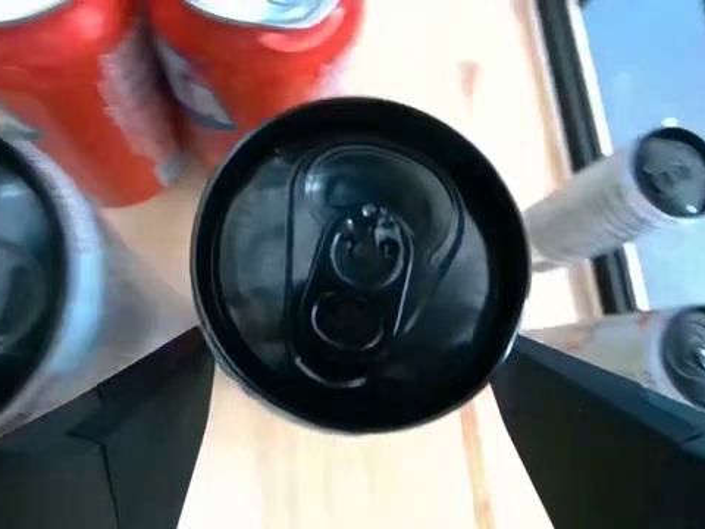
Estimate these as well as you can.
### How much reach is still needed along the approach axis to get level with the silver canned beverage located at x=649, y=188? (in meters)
0.164 meters.

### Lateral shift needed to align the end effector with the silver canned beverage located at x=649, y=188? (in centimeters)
17.3 centimeters to the right.

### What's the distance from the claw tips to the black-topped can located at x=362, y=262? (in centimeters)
2.5 centimeters.

